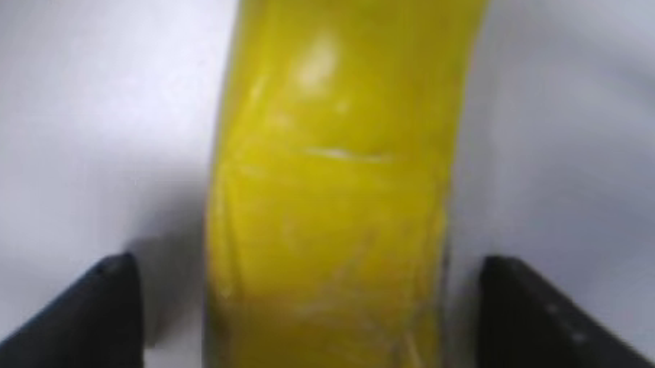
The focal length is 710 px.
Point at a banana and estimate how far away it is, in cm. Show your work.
Location: (352, 128)
Endpoints: (219, 117), (453, 149)
Apparent size = √((453 - 219)² + (149 - 117)²) = 236 px
Actual size ≈ 3.4 cm
Depth = focal length × actual size / apparent size = 710 × 3.4 / 236 = 10.2 cm
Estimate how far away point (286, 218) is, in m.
0.099
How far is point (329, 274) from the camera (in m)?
0.100
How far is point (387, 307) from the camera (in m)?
0.101
